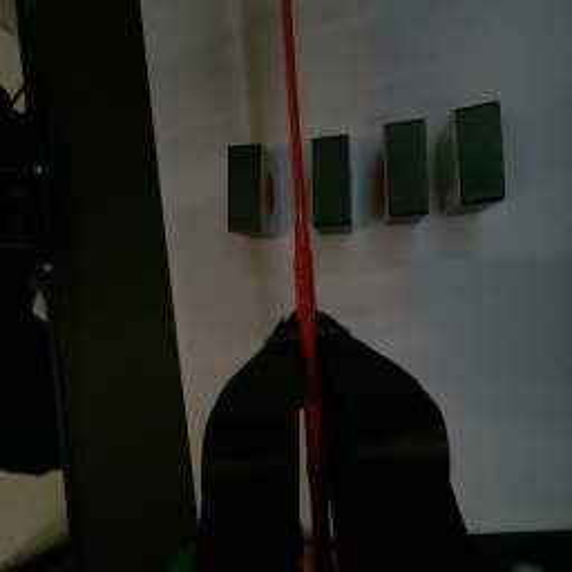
Query: Which is at a greater distance from the camera, the spot at column 519, row 284 or the spot at column 202, row 338?
Result: The spot at column 202, row 338.
Query: Which is at a greater distance from the camera, the spot at column 508, row 229 or the spot at column 141, row 488?
Result: The spot at column 141, row 488.
Query: Which is at a greater distance from the camera, the spot at column 309, row 41 or the spot at column 544, row 365?
Result: The spot at column 309, row 41.
Query: Estimate how far from the lens the spot at column 499, row 242 is. Use mm. No need to be exact. Say it as you would aloud.
Result: Two hundred eleven millimetres.
Query: Q: distance between the spot at column 508, row 229 and the spot at column 202, row 338? Use mm. No need to be exact. Say it as you would aloud.
Result: Two hundred eight millimetres.
